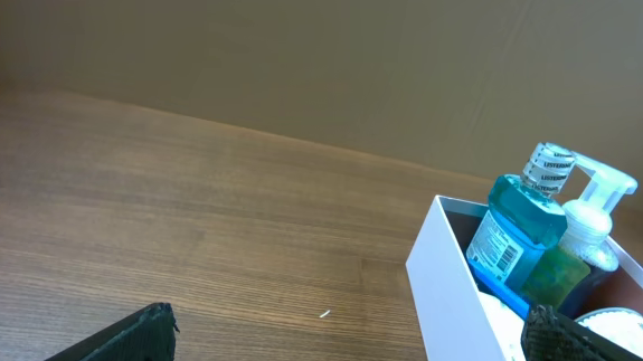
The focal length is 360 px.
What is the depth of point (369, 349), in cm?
29.5
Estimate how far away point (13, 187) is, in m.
0.351
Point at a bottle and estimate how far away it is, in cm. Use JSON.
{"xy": [522, 226], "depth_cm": 30.4}
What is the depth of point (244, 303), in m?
0.303
